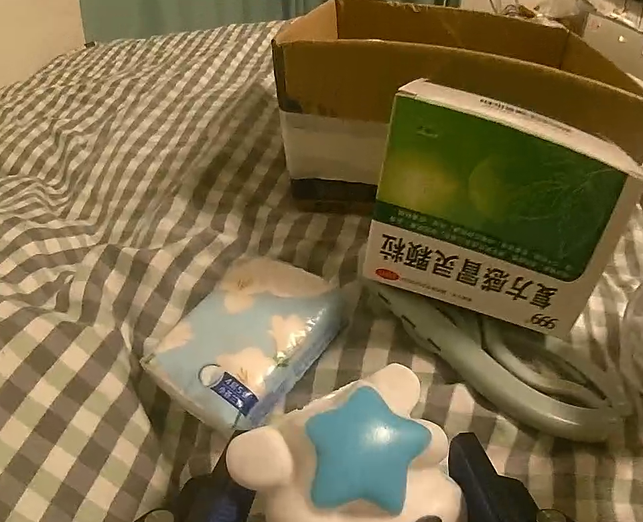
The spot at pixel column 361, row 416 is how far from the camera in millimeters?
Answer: 82 mm.
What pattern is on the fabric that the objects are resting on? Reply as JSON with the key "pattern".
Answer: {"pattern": "checkered"}
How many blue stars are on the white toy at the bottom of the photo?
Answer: There is one blue star on the white toy.
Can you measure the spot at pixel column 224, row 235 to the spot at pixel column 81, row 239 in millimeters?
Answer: 99 mm.
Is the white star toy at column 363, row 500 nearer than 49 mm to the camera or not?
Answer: Nope.
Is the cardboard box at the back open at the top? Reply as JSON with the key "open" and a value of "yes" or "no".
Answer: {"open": "yes"}
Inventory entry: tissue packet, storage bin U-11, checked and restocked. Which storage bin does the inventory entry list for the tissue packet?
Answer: The inventory entry lists storage bin U-11.
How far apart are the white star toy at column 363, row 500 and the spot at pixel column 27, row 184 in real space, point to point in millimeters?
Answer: 347 mm.
